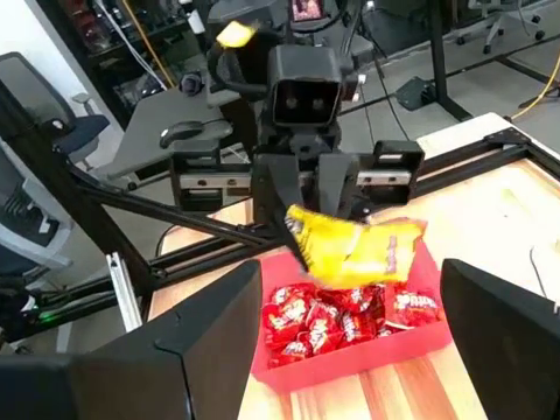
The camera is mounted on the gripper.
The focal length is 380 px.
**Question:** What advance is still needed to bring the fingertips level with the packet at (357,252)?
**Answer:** approximately 74 mm

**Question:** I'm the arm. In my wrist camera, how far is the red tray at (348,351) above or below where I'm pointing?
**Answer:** down by 241 mm

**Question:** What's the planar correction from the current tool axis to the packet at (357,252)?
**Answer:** right by 7 mm; down by 31 mm

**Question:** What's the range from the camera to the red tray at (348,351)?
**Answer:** approximately 422 mm

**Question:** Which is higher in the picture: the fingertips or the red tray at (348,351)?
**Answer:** the fingertips

